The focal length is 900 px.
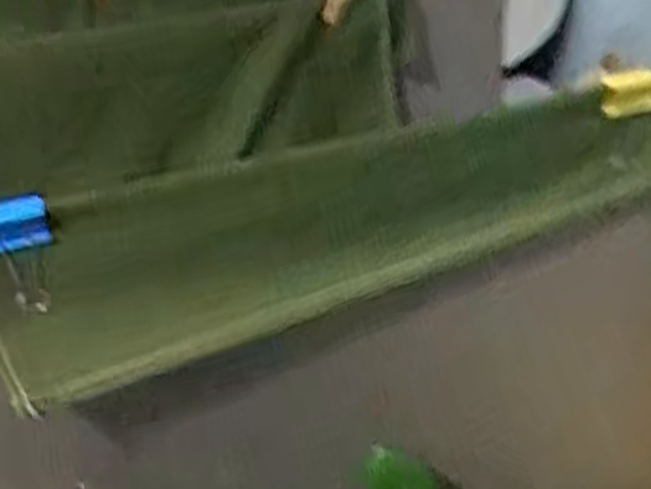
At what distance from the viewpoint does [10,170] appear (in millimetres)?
675

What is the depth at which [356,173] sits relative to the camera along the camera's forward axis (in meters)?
0.47

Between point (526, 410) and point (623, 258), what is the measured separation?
116 millimetres

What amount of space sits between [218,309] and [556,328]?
216 mm

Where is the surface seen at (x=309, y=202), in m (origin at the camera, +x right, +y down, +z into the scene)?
(-0.008, -0.022, 0.470)

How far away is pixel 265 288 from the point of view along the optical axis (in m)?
0.48

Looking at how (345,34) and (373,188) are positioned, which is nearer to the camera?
(373,188)

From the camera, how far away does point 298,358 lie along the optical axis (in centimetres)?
50.6

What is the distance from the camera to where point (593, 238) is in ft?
1.73

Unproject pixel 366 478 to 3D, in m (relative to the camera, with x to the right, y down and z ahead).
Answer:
(0.026, 0.150, 0.577)

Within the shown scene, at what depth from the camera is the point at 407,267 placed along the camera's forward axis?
49.4cm

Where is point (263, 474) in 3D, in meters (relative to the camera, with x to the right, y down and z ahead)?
(-0.039, 0.145, 0.562)

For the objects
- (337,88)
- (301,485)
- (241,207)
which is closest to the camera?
(241,207)

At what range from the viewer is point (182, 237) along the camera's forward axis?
0.46 metres

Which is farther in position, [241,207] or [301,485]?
[301,485]

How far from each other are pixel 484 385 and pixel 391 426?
6.3 centimetres

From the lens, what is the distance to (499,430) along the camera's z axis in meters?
0.58

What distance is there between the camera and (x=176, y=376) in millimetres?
482

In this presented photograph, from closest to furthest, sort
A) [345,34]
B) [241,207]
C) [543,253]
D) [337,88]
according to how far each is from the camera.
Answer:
[241,207]
[543,253]
[345,34]
[337,88]

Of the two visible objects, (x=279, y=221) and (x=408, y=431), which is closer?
(x=279, y=221)

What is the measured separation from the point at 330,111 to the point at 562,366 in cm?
43.5

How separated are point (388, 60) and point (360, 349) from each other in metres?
0.46

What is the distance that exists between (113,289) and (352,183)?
13.8 cm
